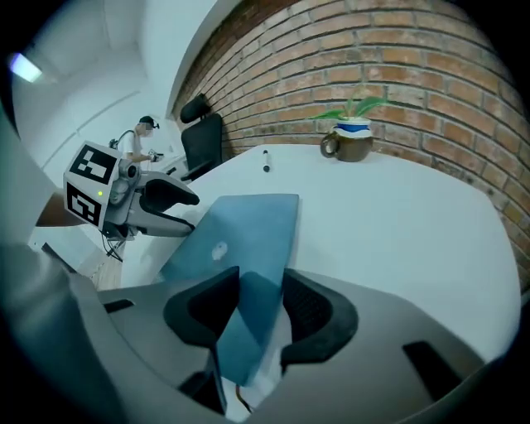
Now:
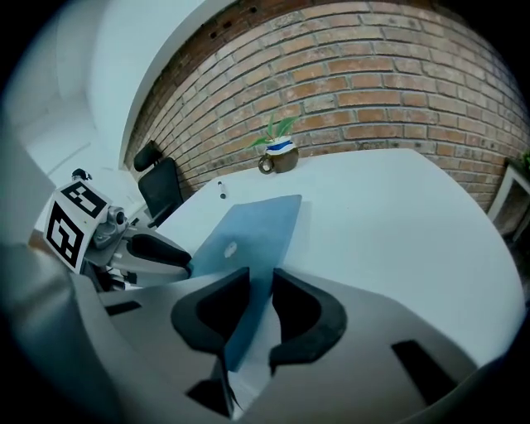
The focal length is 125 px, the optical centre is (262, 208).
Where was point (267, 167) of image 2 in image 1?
[329, 149]
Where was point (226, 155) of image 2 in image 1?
[279, 122]
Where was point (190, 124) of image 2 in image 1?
[245, 81]
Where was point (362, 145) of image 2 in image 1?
[437, 163]
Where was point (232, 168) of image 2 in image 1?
[281, 139]
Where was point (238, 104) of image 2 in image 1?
[307, 68]
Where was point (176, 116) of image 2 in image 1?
[232, 70]
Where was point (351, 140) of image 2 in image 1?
[428, 152]
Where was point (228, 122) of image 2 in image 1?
[290, 86]
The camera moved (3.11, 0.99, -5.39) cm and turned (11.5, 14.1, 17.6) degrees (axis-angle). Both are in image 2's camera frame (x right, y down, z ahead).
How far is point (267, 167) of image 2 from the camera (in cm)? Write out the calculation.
In image 1: (329, 149)
Lens distortion: too large to triangulate
Depth by eye ≈ 34.6 cm
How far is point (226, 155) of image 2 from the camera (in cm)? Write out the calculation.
In image 1: (279, 122)
Lens distortion: too large to triangulate
Depth by eye ≈ 63.2 cm
